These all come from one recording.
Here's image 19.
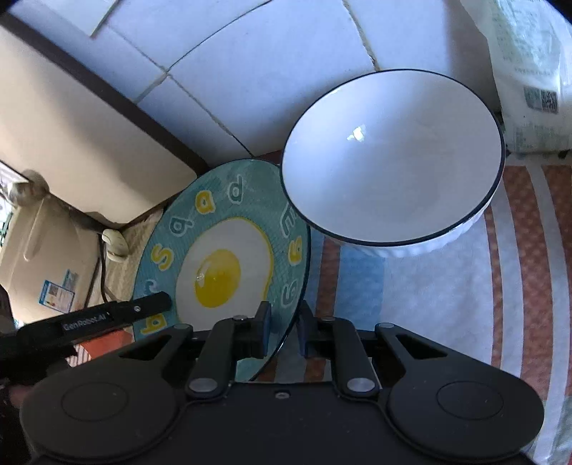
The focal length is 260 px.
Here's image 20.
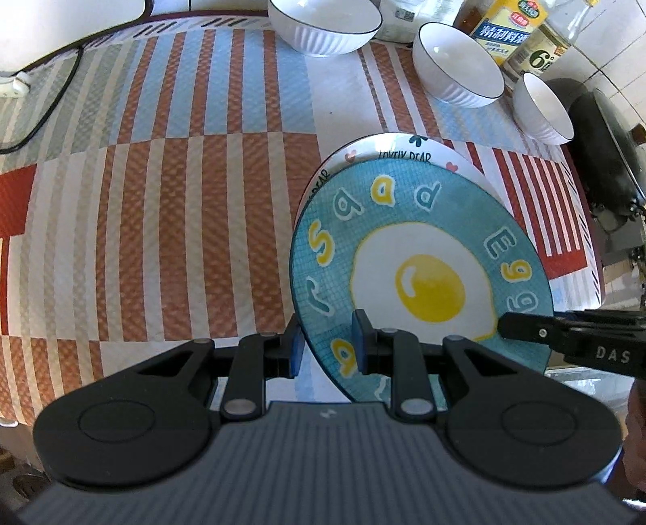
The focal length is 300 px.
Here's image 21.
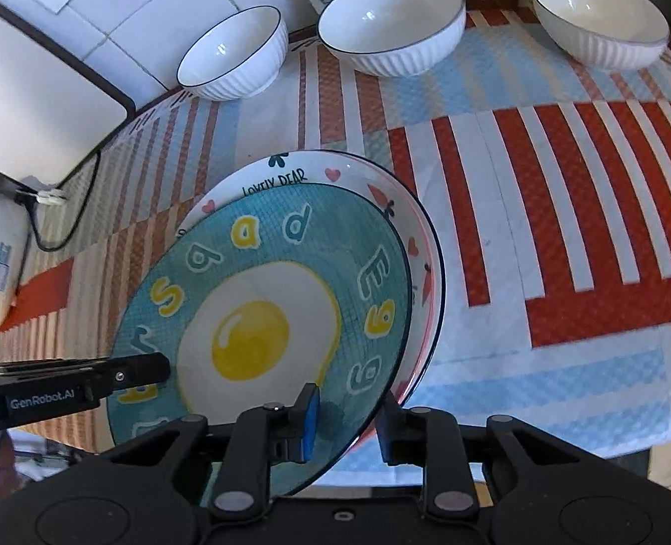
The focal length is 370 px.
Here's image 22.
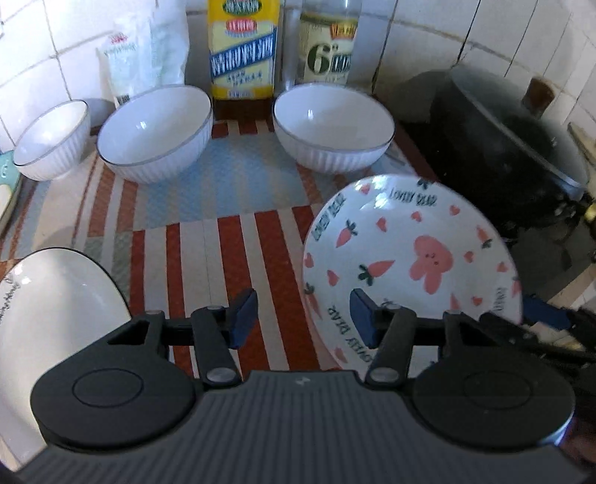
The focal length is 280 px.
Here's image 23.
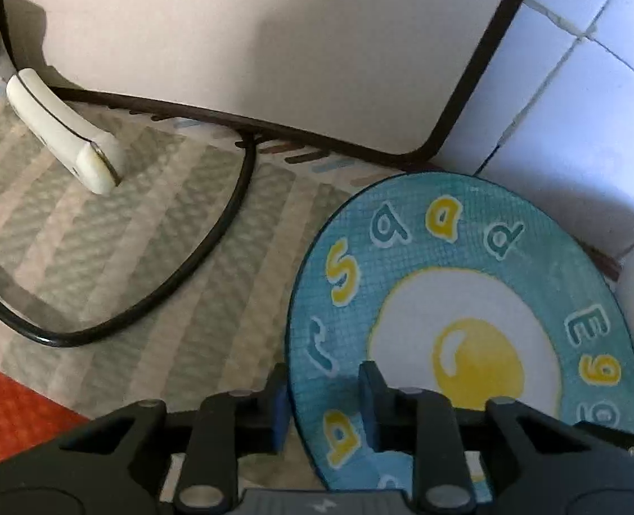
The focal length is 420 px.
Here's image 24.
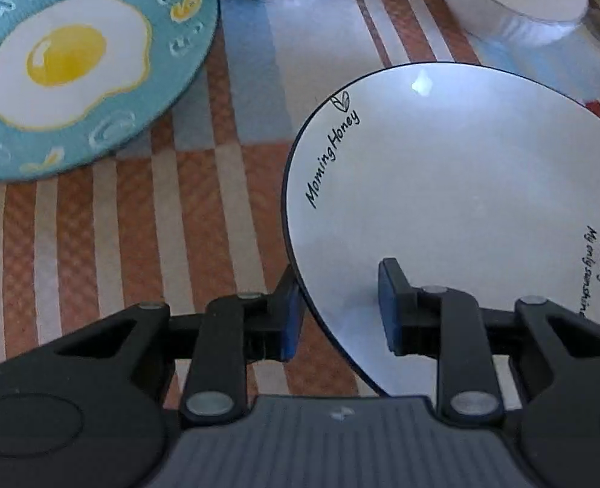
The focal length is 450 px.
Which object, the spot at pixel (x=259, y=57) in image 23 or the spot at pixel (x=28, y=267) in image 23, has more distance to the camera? The spot at pixel (x=259, y=57) in image 23
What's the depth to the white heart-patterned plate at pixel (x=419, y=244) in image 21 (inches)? 7 in
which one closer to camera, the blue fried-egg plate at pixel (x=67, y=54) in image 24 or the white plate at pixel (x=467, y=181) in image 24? The white plate
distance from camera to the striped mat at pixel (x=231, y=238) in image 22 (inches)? 9 in
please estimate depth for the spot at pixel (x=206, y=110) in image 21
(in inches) 15 in
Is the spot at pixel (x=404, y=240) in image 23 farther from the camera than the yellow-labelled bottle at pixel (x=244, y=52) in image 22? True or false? False
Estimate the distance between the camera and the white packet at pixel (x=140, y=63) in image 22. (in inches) 9 in
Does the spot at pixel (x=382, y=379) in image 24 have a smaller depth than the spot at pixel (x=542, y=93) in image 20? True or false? True
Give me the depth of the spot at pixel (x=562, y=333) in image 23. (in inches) 8 in
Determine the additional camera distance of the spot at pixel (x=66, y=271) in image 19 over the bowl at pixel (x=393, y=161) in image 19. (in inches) 9 in
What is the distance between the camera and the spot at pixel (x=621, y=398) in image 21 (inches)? 6 in
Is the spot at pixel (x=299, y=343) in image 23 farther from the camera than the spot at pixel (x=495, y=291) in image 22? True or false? False
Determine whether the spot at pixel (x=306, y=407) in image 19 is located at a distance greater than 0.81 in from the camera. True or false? True
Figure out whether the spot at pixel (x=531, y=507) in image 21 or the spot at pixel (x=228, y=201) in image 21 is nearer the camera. The spot at pixel (x=531, y=507) in image 21
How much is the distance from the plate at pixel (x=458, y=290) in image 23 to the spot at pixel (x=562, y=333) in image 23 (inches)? 3 in
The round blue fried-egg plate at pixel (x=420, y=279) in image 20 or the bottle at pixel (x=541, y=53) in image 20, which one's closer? The round blue fried-egg plate
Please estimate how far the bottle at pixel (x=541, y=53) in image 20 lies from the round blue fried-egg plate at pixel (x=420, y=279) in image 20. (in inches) 17 in
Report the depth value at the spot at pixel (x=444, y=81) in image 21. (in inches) 10 in
